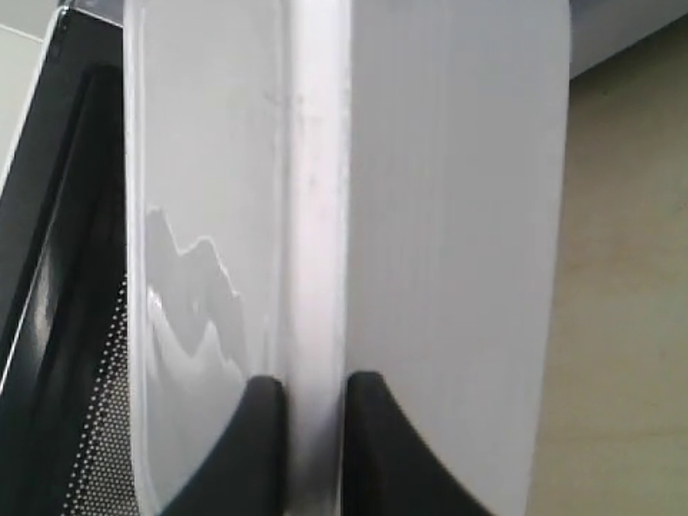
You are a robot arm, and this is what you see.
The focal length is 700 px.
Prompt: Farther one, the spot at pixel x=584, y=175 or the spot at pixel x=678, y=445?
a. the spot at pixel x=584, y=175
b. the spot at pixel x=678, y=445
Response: a

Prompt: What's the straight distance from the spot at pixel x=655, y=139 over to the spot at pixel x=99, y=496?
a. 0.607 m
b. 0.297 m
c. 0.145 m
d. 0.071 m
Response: b

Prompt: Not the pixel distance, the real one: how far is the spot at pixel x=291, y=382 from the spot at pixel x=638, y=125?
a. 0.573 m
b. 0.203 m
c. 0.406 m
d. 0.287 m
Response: d

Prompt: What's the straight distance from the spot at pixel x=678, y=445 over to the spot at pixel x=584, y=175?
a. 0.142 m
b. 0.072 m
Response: a

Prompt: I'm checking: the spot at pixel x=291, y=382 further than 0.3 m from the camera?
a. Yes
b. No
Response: b

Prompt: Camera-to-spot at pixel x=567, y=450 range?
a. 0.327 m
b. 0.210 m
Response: a

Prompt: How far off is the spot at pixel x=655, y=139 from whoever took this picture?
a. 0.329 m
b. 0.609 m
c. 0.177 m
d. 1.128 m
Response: a

